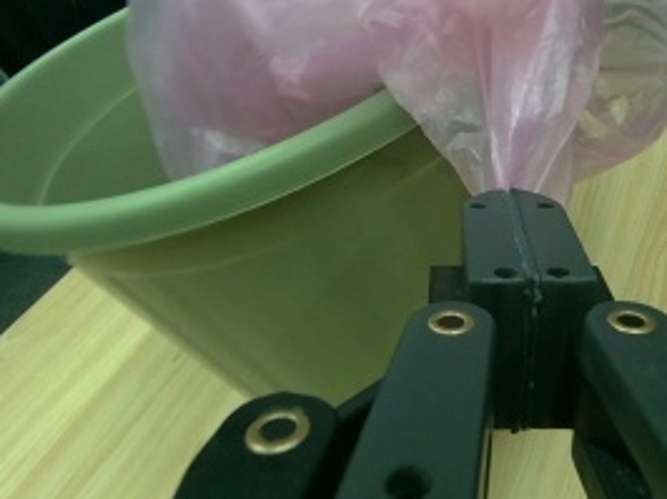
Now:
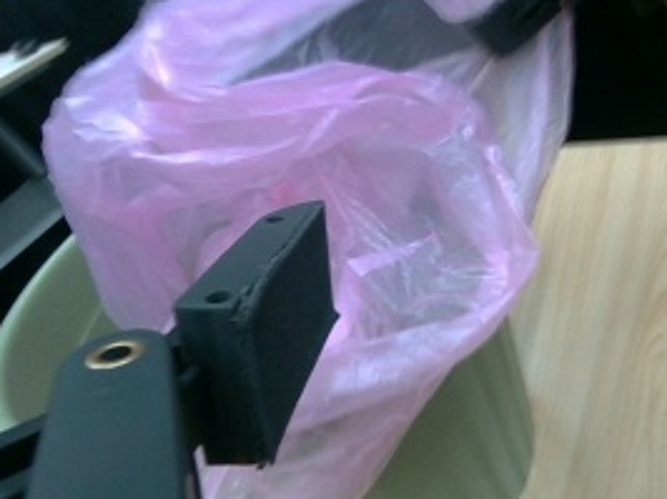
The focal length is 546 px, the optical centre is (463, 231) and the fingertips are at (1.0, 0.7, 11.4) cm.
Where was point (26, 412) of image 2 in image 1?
[2, 194]
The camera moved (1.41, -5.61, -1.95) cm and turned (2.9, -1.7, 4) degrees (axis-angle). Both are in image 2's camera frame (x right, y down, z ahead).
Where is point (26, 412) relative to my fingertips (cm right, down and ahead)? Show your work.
In image 1: (2, 194)
Lens distortion: small
Without the rotation = (2, 194) rotated by (-2.9, 1.7, -4) degrees = (29, 253)
Disparity in y = 253 − 412 = -159 px
Pixels from centre = 253 − 231 = 22 px
Depth = (focal length × move down − pixels from centre × move ahead) ÷ disparity = (546 × (-5.61) − 22 × (-1.95)) ÷ (-159) = (-3063.06 − (-42.9)) ÷ (-159) = -3020.16 ÷ (-159) = 19.0 cm
Right of the camera ≈ -15.4 cm
Down from the camera ≈ 6.4 cm
From the fingertips = (right, down, depth) − fingertips = (-15.4, 6.4, 19.0) − (1.0, 0.7, 11.4) = (-16.4, 5.7, 7.6) cm
Between the fingers? no
